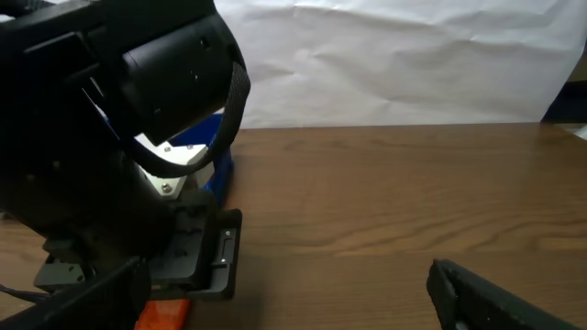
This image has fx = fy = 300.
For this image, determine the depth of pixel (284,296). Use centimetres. Approximately 27.8 cm.
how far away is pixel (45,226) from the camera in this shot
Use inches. That's 5.1 in.
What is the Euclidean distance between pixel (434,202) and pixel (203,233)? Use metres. I get 0.327 m.
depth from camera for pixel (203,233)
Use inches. I'd say 7.0 in.
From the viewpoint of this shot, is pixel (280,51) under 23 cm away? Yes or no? no
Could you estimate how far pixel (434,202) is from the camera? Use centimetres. Looks like 39.8 cm.
